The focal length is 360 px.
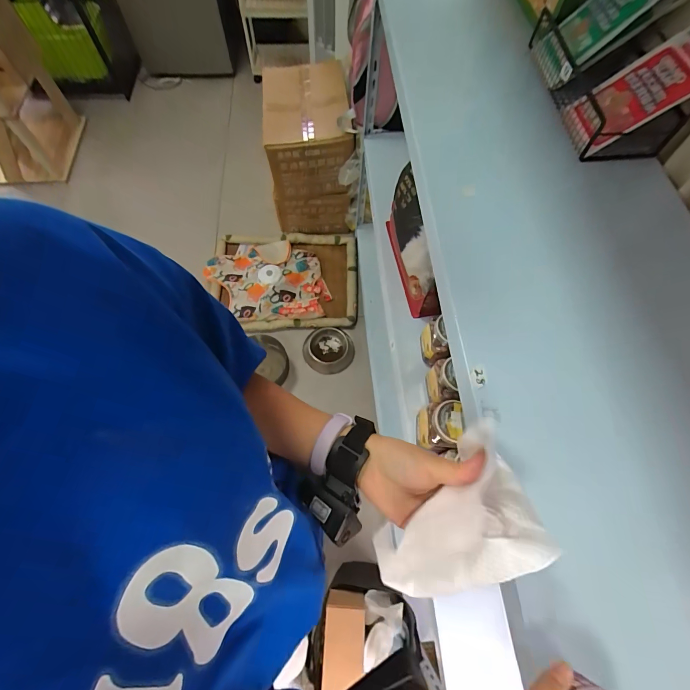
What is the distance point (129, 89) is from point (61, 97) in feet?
0.993

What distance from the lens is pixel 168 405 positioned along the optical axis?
0.183 metres

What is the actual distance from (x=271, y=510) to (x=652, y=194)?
690 mm

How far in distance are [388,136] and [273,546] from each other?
118.4 centimetres

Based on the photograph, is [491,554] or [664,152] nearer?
[491,554]

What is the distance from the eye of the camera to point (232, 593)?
235 mm

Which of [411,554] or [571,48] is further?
[571,48]

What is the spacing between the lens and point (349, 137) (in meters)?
1.140

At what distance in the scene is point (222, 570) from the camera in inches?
8.29

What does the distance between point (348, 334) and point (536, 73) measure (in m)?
1.008

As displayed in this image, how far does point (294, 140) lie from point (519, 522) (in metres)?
1.221

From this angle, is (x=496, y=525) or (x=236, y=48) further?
(x=236, y=48)

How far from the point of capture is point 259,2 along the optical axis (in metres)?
1.597

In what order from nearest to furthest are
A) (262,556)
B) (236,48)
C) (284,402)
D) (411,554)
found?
(262,556)
(411,554)
(284,402)
(236,48)

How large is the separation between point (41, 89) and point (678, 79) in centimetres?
221.8

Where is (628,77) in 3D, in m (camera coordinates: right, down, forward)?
(0.445, -0.421, 0.562)

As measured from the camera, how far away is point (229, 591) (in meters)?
0.233

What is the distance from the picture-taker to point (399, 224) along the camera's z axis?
2.938ft

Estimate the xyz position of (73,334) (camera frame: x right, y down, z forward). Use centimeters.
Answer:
(-12.3, -0.5, 16.2)

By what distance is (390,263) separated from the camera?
136.6cm

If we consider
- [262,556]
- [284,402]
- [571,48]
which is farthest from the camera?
[571,48]

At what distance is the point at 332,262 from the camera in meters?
1.480

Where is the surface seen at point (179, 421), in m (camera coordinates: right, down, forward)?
(-0.087, 0.040, 0.187)
